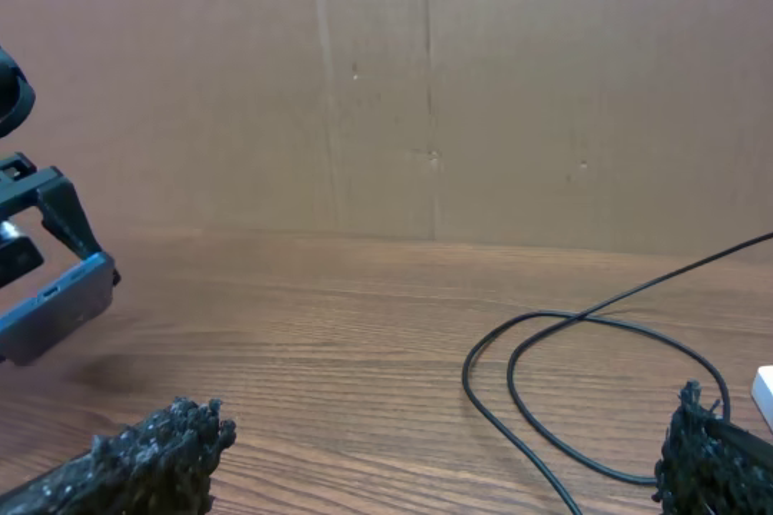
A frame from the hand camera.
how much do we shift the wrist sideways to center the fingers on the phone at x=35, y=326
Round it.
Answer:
left 26 cm
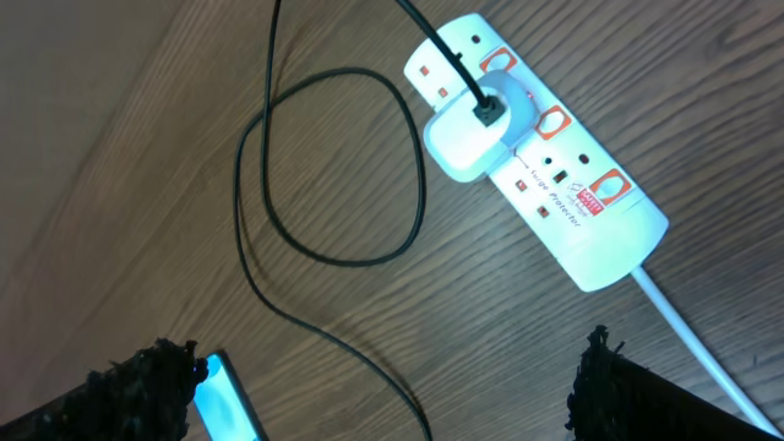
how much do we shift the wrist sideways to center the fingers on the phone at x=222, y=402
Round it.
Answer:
left 18 cm
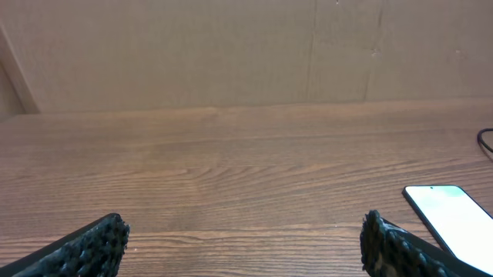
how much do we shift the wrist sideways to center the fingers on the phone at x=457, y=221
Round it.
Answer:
right 24 cm
